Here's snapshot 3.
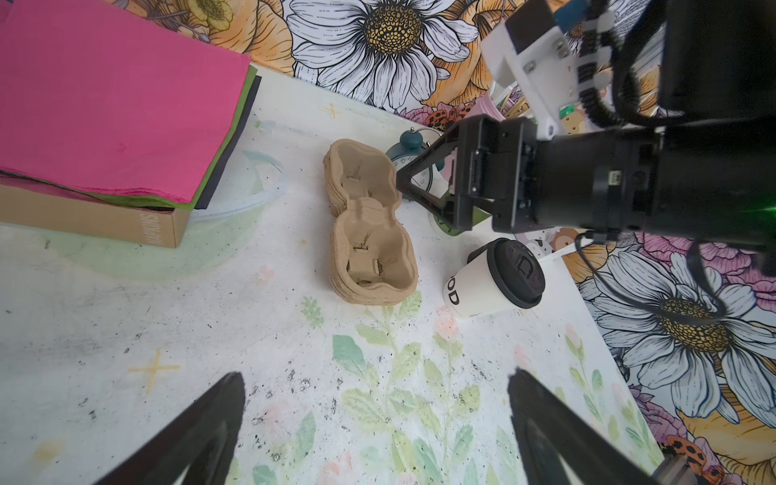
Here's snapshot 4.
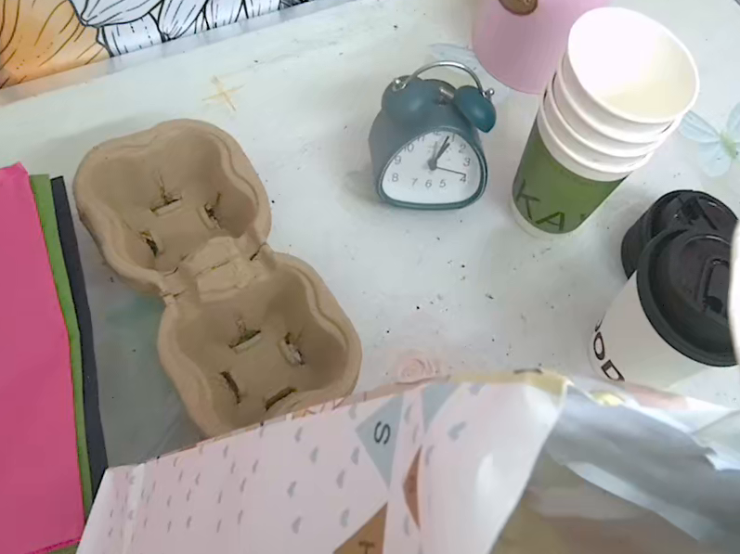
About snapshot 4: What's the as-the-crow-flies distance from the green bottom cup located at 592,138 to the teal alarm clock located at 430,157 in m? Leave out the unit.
0.121
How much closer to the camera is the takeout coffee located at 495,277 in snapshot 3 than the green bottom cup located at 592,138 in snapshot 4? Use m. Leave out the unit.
0.068
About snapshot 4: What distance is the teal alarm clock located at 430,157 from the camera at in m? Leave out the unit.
0.461
